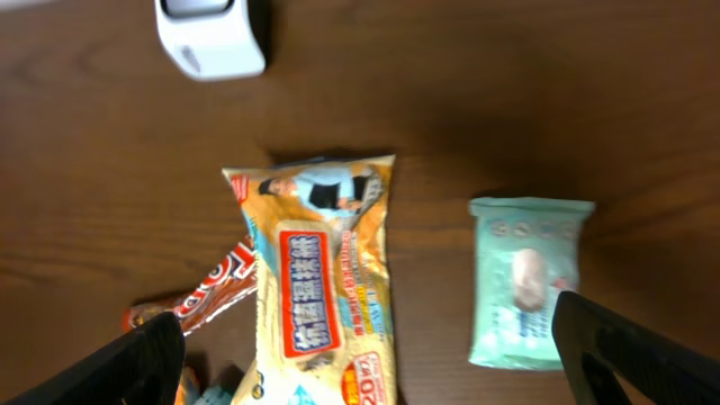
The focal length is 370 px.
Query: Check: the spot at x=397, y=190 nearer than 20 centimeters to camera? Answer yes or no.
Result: No
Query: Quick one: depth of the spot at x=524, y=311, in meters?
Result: That's 0.255 meters.
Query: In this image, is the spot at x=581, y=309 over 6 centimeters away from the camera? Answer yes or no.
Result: Yes
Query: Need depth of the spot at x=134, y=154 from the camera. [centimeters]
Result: 36.7 centimeters or so.
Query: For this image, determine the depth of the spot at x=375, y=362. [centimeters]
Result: 26.3 centimeters.
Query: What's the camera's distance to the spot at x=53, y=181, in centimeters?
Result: Somewhere near 37.6 centimeters.
